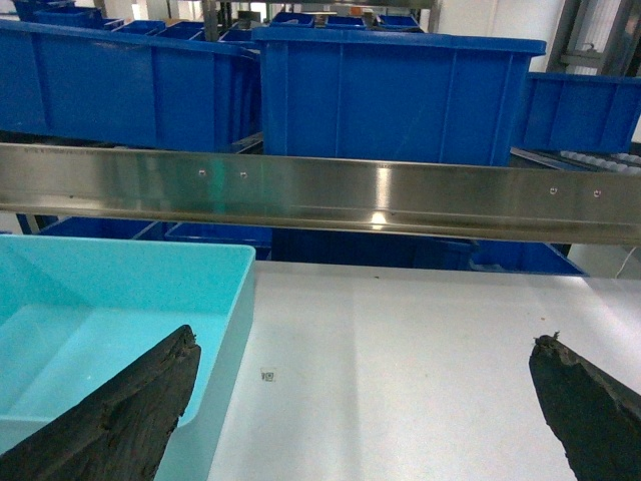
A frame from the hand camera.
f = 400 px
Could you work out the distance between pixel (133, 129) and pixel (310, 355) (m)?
0.49
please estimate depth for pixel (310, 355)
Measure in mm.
462
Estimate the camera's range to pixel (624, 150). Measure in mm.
962
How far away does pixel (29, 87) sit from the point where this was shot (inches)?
26
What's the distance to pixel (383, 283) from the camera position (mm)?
595
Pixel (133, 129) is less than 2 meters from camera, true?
Yep
